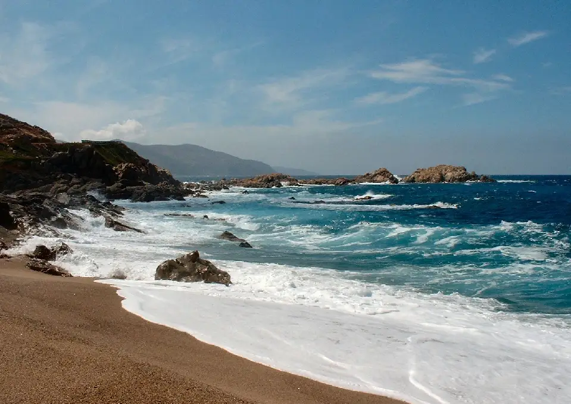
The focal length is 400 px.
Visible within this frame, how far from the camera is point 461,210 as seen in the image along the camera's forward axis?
3756 centimetres

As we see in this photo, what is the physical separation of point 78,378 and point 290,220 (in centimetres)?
2563

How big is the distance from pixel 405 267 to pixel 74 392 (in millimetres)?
13204

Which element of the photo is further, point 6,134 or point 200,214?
point 6,134

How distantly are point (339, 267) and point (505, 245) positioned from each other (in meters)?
9.54

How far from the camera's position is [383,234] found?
2270 centimetres

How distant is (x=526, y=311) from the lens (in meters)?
9.81

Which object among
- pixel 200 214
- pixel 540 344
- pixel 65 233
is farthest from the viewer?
pixel 200 214

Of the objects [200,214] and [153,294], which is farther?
[200,214]

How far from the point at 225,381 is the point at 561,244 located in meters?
20.1

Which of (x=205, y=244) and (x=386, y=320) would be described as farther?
(x=205, y=244)

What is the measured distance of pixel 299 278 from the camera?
1175 cm

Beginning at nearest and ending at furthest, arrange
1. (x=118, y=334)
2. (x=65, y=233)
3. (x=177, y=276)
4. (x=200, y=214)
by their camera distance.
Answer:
(x=118, y=334)
(x=177, y=276)
(x=65, y=233)
(x=200, y=214)

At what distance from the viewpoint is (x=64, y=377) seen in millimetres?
3537

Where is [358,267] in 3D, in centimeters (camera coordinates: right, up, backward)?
(266, -239, -1465)

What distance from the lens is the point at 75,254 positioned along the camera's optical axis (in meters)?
12.5

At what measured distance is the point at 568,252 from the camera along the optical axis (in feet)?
56.3

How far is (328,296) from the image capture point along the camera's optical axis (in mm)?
9859

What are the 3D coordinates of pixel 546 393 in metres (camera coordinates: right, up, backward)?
(3.50, -2.56, -5.40)

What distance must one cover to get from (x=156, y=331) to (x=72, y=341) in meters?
1.43

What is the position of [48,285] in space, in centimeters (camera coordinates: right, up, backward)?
(-428, -150, -729)

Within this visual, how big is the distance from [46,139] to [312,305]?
75.2m

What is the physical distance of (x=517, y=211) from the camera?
35.9m
